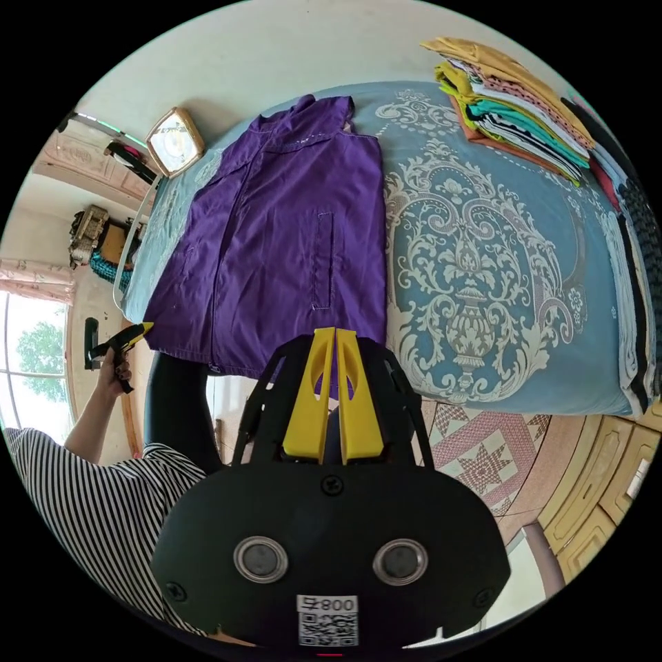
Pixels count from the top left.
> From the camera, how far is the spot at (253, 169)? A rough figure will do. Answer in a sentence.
In camera coordinates, the spot at (253, 169) has a depth of 13 inches.
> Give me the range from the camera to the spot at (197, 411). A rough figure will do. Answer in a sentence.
The estimated depth of the spot at (197, 411) from the camera is 14 inches.
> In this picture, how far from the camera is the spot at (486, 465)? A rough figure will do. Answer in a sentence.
Measured from the camera, the spot at (486, 465) is 20 inches away.
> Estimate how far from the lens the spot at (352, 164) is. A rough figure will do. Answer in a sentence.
The range from the camera to the spot at (352, 164) is 10 inches.
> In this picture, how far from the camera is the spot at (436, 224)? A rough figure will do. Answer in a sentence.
The spot at (436, 224) sits 8 inches from the camera.
